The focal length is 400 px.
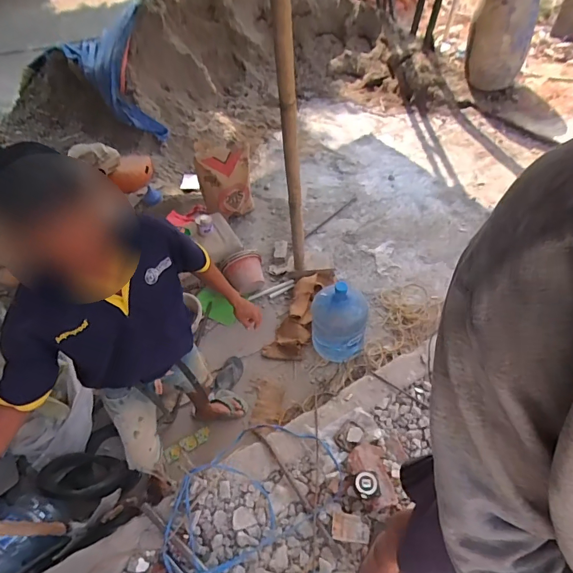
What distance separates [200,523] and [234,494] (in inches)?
4.86

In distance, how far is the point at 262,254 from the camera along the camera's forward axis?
2391 millimetres

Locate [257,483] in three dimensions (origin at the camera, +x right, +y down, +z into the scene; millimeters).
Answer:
(-90, 615, 1246)

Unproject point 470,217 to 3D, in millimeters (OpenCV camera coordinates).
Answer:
(1086, -405, 2355)

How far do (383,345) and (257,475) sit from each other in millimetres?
919

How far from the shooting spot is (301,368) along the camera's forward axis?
190.7 centimetres

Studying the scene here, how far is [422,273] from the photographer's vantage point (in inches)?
85.65

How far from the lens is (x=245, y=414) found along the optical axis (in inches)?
71.12

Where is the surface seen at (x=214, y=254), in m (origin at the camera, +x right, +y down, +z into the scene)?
(-0.397, -0.176, 2.211)

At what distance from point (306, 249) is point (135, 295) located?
1519 millimetres

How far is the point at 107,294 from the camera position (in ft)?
2.845

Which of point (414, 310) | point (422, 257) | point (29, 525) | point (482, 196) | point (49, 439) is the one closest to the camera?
point (29, 525)

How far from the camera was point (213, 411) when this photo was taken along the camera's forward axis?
5.832 feet

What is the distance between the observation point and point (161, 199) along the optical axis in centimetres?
260.2

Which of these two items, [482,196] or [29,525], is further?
[482,196]

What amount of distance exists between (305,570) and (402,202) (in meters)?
2.088

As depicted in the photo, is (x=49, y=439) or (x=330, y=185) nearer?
(x=49, y=439)

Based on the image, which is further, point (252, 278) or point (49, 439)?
point (252, 278)

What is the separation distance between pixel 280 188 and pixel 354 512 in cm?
209.1

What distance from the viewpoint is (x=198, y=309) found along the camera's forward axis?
6.591 ft

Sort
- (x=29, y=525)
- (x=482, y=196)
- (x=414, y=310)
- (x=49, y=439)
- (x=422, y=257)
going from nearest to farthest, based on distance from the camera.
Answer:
(x=29, y=525), (x=49, y=439), (x=414, y=310), (x=422, y=257), (x=482, y=196)

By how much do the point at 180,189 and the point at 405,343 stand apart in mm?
1803

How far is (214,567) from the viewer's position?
111.9 cm
